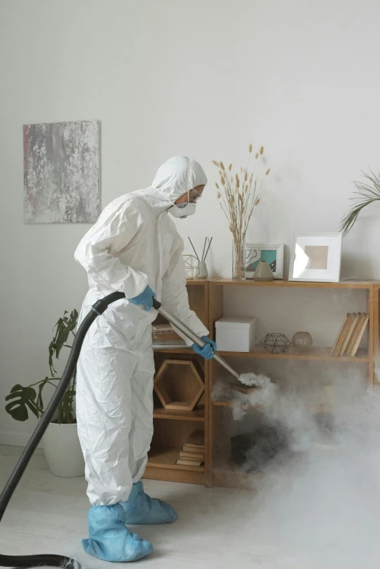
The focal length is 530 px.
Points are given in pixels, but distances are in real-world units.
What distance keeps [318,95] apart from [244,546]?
2.08m

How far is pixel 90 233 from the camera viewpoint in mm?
2002

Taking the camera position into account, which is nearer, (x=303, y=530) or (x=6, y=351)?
(x=303, y=530)

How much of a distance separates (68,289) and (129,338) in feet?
3.61

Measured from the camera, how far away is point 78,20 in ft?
9.78

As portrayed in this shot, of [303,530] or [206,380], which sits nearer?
[303,530]

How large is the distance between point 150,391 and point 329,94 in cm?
168

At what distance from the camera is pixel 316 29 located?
8.57ft

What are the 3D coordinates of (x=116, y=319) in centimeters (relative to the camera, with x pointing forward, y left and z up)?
(206, 28, -13)

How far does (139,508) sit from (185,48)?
7.47 ft

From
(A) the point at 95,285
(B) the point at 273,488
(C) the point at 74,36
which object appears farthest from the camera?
(C) the point at 74,36

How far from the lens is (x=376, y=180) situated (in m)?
2.57

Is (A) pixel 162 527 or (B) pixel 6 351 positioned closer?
(A) pixel 162 527

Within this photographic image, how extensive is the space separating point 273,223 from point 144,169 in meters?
0.78

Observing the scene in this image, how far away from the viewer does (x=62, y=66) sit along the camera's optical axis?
9.94 ft

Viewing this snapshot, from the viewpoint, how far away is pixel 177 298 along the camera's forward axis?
2.39 meters

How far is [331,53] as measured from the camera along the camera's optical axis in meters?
2.60

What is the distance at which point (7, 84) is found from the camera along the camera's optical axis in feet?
10.3

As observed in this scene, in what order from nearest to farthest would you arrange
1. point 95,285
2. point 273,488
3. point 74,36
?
point 95,285
point 273,488
point 74,36

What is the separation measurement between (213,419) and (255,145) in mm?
1408

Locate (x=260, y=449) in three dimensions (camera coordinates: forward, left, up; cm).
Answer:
(260, -34, -81)

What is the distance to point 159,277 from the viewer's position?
221cm

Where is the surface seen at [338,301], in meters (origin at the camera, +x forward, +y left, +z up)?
(2.68, -0.75, -0.09)
